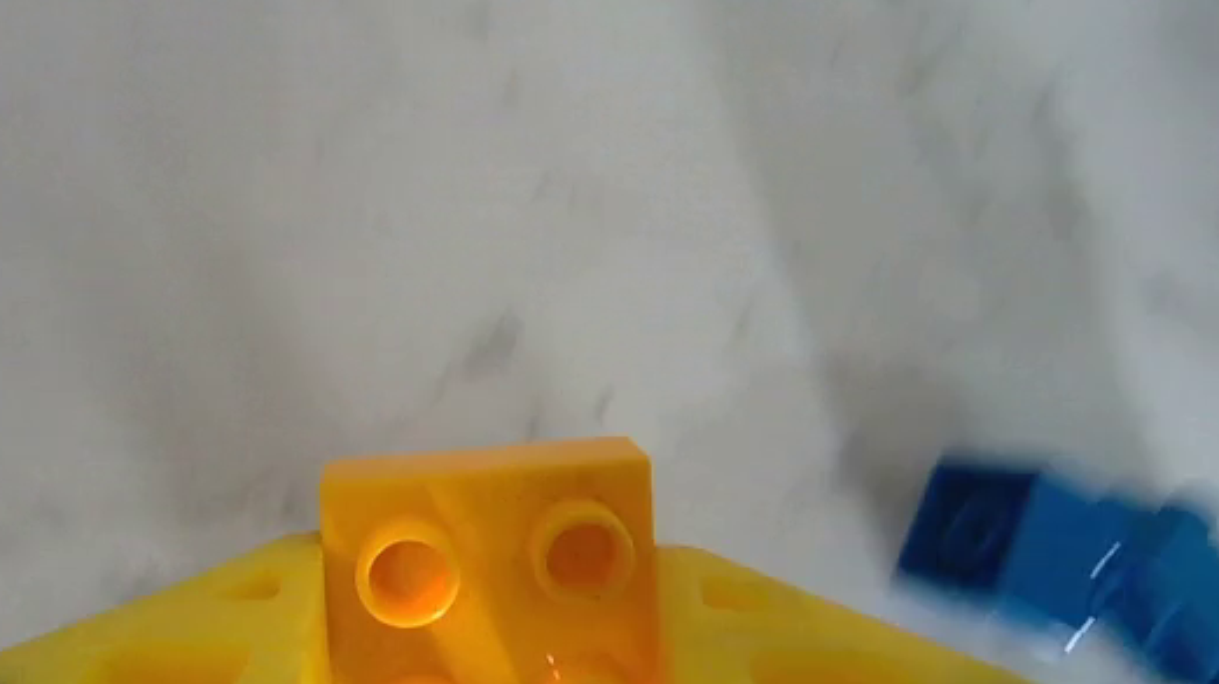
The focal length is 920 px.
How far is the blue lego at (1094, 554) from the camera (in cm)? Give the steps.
Actual size: about 2.9 cm
Endpoints: (1067, 625), (1119, 492)
Size in pixels = sqrt((1119 - 1067)^2 + (625 - 492)^2) = 143 px
Depth = focal length * actual size / size in pixels = 920 * 2.9 / 143 = 18.7 cm
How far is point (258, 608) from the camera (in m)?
0.077
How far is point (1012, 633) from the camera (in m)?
0.206
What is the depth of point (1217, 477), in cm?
22.1
